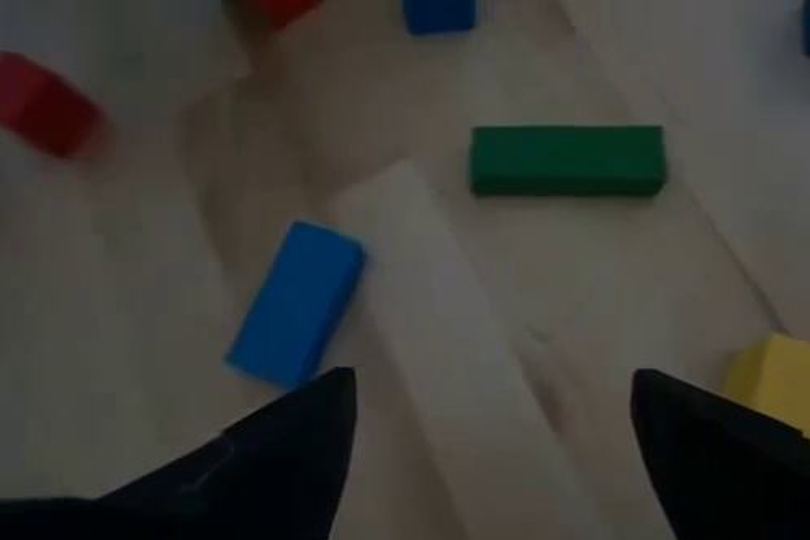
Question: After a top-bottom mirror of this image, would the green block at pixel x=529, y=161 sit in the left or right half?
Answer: right

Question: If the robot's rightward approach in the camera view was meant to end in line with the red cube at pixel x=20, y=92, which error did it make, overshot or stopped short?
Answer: overshot

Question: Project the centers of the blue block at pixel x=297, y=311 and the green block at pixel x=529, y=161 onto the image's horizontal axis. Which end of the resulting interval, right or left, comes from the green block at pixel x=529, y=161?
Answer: right

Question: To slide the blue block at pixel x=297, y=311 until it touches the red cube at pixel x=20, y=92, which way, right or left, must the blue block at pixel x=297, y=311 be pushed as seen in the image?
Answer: left

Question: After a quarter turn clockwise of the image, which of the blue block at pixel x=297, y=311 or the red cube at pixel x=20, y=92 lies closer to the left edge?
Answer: the blue block

